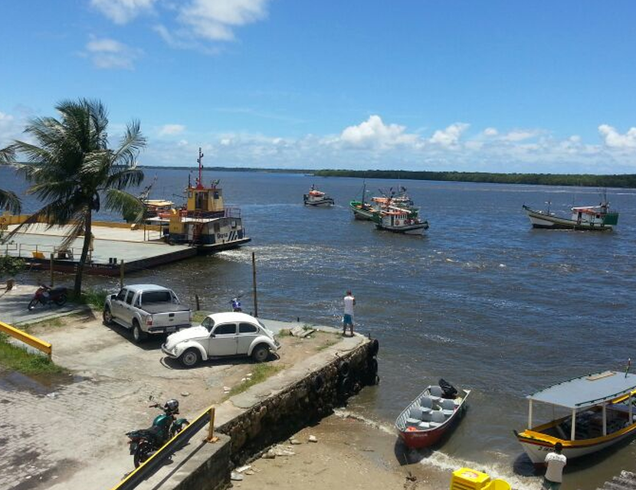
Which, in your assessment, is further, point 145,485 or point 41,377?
point 41,377

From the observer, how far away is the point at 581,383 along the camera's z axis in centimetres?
1575

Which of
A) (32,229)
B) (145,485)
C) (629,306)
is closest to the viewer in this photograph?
(145,485)

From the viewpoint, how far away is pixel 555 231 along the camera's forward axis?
251 ft

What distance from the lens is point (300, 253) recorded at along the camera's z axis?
49.4 metres

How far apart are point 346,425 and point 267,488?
16.5ft

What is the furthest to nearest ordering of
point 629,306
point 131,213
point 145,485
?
point 629,306
point 131,213
point 145,485

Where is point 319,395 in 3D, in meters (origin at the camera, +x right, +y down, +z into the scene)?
(0.06, 4.10, 15.94)

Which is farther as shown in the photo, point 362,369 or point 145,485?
point 362,369

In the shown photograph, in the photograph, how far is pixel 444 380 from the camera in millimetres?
19909

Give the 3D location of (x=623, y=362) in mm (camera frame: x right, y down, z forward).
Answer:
(12238, 4713, 23090)

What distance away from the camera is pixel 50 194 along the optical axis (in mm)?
21915

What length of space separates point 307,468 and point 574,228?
244 feet

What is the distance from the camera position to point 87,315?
2045cm

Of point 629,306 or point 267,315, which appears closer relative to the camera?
point 267,315

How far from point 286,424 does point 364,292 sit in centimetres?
2025

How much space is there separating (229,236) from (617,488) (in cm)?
3956

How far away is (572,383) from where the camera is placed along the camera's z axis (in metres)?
15.8

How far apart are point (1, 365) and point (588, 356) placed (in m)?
21.0

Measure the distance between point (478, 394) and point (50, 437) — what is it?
1300 centimetres

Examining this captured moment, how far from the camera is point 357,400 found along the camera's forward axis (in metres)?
18.0

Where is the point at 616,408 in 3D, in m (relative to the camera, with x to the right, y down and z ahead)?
(8.48, 4.65, 16.41)

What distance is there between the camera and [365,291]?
34.6 m
